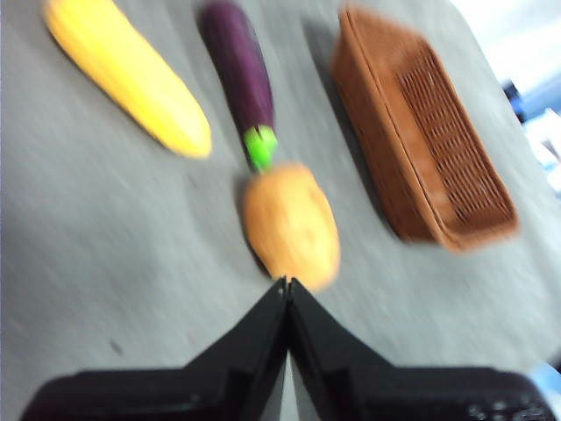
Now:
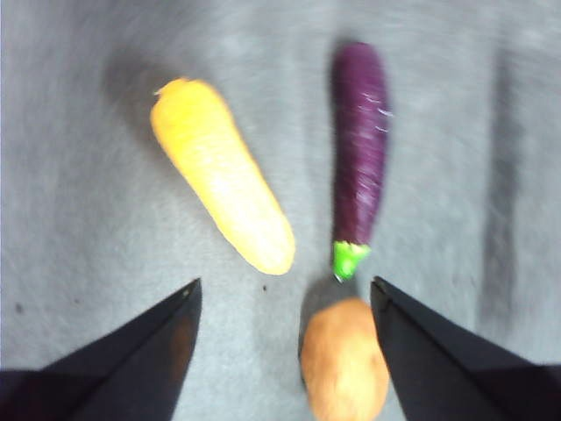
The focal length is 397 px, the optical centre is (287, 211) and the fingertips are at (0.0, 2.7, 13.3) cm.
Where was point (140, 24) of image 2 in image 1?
out of view
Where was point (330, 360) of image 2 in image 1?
[275, 206]
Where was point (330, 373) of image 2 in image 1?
[280, 214]
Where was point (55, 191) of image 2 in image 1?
out of view
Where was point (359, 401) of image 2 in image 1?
[314, 226]
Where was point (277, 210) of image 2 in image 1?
[188, 93]
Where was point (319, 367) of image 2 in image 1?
[268, 219]
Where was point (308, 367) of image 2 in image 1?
[257, 234]
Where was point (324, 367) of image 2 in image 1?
[273, 214]
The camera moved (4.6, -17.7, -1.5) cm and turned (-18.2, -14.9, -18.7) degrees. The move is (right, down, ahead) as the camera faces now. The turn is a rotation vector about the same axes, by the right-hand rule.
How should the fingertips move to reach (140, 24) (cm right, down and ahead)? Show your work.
In image 1: out of view, so can't triangulate
Estimated depth ≈ 24.8 cm
Right of the camera = (x - centre x) × depth / focal length = (140 - 287) × 24.8 / 397 = -9.2 cm
Down from the camera = (y - centre y) × depth / focal length = (24 - 211) × 24.8 / 397 = -11.7 cm
Offset = (right, down, depth) - fingertips = (-9.2, -11.7, 24.8) - (0.0, 2.7, 13.3) = (-9.2, -14.4, 11.5) cm
Between the fingers? no
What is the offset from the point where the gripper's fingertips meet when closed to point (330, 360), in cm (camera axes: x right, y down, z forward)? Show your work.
In image 1: (275, 206)
Lens distortion: small
Without the rotation = (275, 206) rotated by (18.2, 14.9, 18.7) degrees = (406, 88)
Disparity in y = 88 - 360 = -272 px
Pixels from centre = 88 - 211 = -123 px
Depth = (focal length × move down - pixels from centre × move ahead) / disparity = (397 × (-17.7) - (-123) × (-1.5)) / (-272) = (-7026.9 - 184.5) / (-272) = -7211.4 / (-272) = 26.5 cm
Right of the camera = (x - centre x) × depth / focal length = (330 - 287) × 26.5 / 397 = 2.9 cm
Down from the camera = (y - centre y) × depth / focal length = (360 - 211) × 26.5 / 397 = 9.9 cm
Offset = (right, down, depth) - fingertips = (2.9, 9.9, 26.5) - (0.0, 2.7, 13.3) = (2.9, 7.2, 13.2) cm
Between the fingers? no
